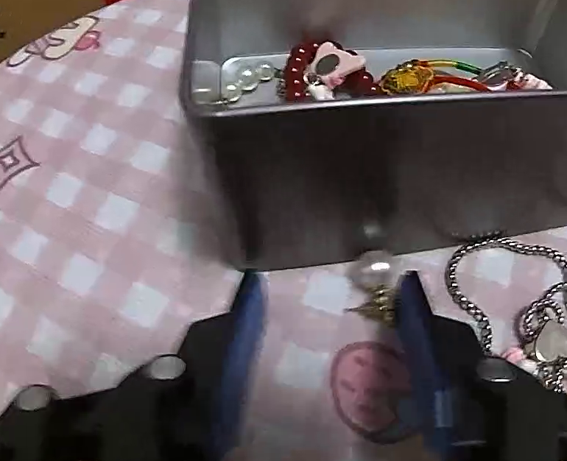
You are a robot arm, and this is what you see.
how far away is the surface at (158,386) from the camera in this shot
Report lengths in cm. About 8 centimeters.
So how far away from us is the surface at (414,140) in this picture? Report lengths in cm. About 9 centimeters.
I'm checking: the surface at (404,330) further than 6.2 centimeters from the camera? Yes.
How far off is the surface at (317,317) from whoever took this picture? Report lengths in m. About 0.13 meters.
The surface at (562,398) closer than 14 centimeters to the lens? Yes.
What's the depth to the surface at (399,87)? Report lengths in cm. About 15 centimeters.
